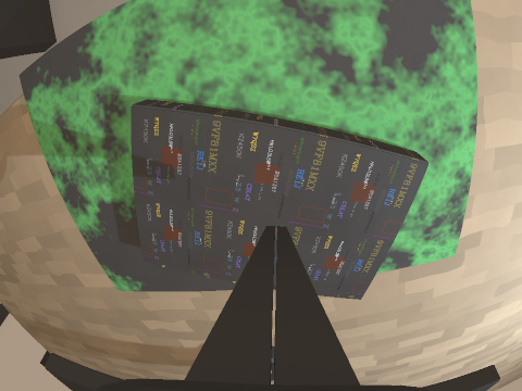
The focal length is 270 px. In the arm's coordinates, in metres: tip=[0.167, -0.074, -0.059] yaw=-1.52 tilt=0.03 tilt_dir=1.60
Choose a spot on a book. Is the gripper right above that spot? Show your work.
Book: pixel (262, 181)
Spot straight below the gripper: (279, 191)
Error right in the picture ≈ -0.010 m
Error up in the picture ≈ 0.006 m
Picture right, in the arm's axes = (cos(yaw), sin(yaw)) = (cos(-1.52), sin(-1.52)) = (0.051, -0.999)
Picture up, in the arm's axes = (-sin(yaw), cos(yaw)) = (0.999, 0.051)
Move = error right × picture right + error up × picture up = -0.010 × (0.051, -0.999) + 0.006 × (0.999, 0.051) = (0.005, 0.010) m
Goal = tip + move = (0.167, -0.074) + (0.005, 0.010) = (0.172, -0.064) m
Length of the move = √(0.005² + 0.010²) = 0.011 m
Lined up (within 0.02 m)? 0.011 < 0.02, so yes
